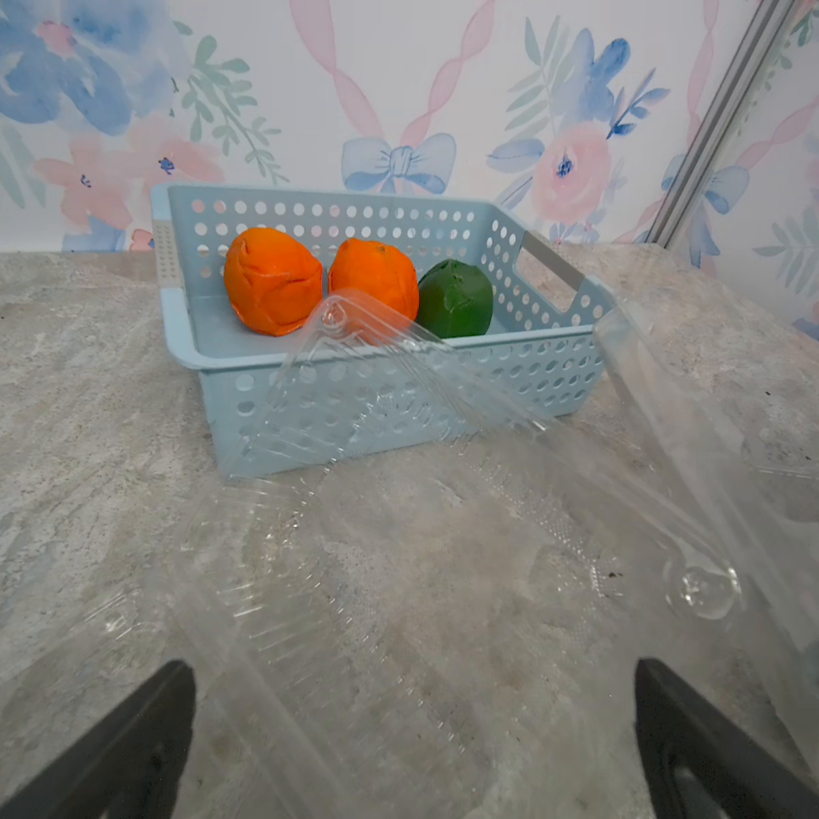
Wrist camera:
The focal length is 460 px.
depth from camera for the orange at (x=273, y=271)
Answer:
The orange at (x=273, y=271) is at a depth of 324 mm.
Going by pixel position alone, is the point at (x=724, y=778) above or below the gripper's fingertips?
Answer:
The point at (x=724, y=778) appears below the gripper's fingertips in the picture.
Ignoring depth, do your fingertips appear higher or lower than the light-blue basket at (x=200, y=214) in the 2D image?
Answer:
In the 2D image, the fingertips appear lower than the light-blue basket at (x=200, y=214).
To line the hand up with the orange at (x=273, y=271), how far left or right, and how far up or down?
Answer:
The end effector points straight at the orange at (x=273, y=271) after shifting 102 mm left and 27 mm up.
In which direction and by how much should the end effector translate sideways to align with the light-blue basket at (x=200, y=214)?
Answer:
For the fingers to line up with the light-blue basket at (x=200, y=214), the hand should shift 162 mm left.
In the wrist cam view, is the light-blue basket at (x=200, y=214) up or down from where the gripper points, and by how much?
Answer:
Looking through the wrist camera, the vertical separation between the gripper's forward line and the light-blue basket at (x=200, y=214) is 58 mm up.
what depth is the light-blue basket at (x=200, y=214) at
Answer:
Measured from the camera, the light-blue basket at (x=200, y=214) is 344 mm away.
